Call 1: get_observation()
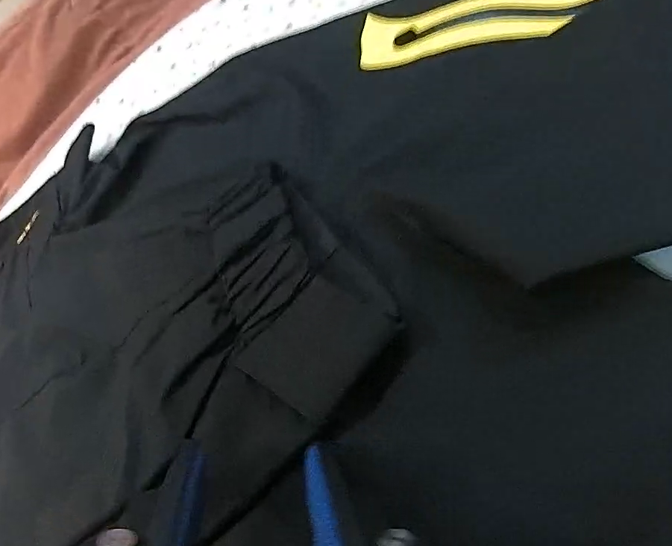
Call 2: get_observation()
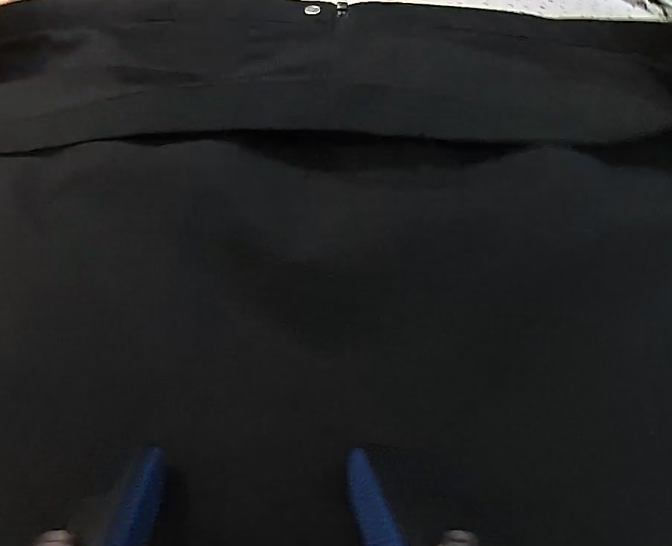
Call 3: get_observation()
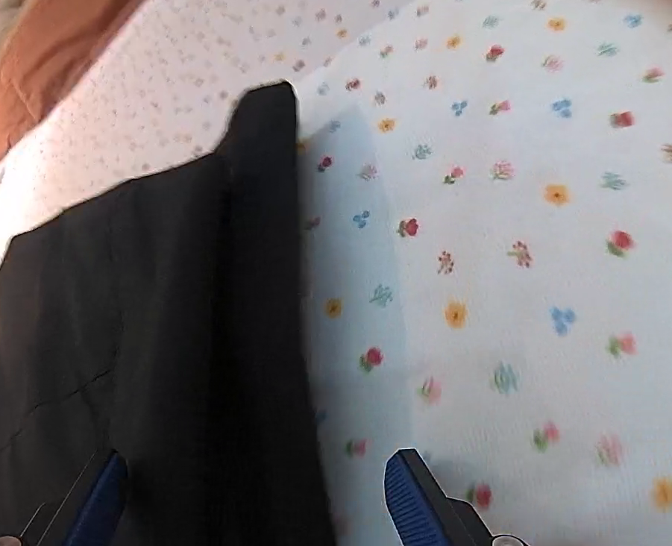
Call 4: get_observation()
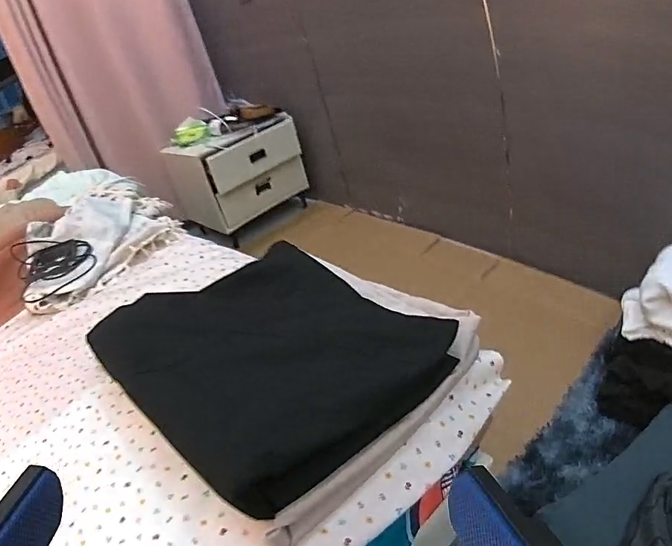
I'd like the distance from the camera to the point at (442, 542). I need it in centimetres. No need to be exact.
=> about 48 cm
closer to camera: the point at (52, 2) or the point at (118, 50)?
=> the point at (52, 2)
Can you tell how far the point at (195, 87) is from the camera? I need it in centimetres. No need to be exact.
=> about 182 cm
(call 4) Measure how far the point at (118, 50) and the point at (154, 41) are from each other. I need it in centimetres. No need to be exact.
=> about 17 cm
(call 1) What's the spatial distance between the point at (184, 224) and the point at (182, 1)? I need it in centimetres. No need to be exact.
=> about 46 cm
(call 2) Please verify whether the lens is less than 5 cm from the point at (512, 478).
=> no
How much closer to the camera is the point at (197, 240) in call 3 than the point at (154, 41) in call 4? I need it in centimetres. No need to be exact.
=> 148 cm
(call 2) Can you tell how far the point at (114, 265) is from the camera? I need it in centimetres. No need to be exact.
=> about 14 cm
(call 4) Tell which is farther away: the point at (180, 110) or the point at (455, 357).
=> the point at (180, 110)
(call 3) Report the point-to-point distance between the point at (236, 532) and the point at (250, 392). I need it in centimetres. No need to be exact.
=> about 4 cm
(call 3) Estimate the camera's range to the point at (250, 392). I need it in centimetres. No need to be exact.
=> about 14 cm
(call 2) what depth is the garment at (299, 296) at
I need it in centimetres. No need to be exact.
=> about 14 cm
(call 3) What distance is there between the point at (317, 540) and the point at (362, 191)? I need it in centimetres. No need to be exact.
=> about 13 cm
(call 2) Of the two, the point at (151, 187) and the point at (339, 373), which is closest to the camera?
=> the point at (339, 373)
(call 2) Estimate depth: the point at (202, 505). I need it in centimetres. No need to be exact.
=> about 11 cm
